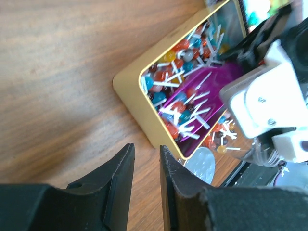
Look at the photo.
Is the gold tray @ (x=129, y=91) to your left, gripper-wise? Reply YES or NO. YES
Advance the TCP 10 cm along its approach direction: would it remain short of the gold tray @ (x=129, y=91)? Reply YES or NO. NO
